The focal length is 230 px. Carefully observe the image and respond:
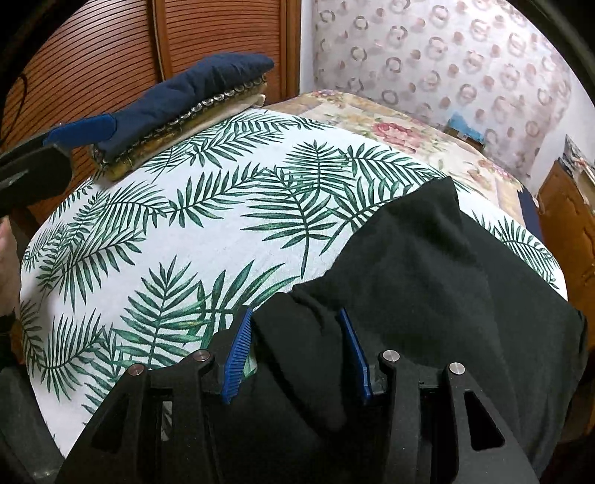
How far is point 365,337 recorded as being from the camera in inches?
3.52

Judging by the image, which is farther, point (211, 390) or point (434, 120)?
point (434, 120)

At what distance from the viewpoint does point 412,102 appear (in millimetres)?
1398

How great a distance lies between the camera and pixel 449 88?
3.686 ft

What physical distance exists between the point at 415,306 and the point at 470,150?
1343mm

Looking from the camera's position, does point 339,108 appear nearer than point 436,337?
No

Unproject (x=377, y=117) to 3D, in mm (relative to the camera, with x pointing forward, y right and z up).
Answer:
(1000, 417, 705)

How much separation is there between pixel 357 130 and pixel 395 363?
3.327 feet

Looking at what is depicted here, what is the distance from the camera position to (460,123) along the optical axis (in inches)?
48.61

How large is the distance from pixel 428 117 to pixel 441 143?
792 mm

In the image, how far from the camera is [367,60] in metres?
1.325

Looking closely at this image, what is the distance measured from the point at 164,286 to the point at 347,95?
1.426 metres

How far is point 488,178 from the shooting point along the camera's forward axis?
0.781 meters

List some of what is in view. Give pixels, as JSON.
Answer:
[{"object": "palm-leaf sheet", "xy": [186, 231]}]

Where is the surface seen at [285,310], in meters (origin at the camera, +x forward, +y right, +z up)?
(0.112, -0.006, -0.028)

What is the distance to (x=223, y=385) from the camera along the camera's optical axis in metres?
0.064

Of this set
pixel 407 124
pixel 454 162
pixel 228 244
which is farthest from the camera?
pixel 407 124

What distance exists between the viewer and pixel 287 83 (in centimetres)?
99.3
